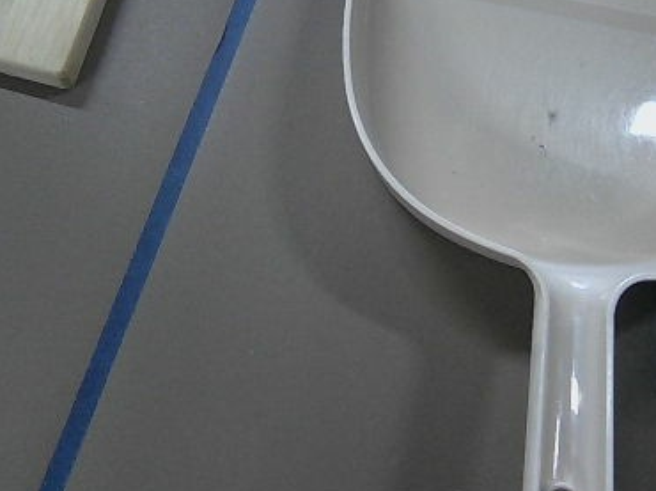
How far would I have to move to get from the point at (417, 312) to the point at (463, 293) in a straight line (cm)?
around 2.3 centimeters

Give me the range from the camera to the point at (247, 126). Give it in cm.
around 39.2 centimeters

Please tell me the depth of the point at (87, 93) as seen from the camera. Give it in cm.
around 39.4 centimeters

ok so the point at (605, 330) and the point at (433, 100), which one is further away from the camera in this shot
the point at (433, 100)

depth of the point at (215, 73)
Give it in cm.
around 39.7 centimeters

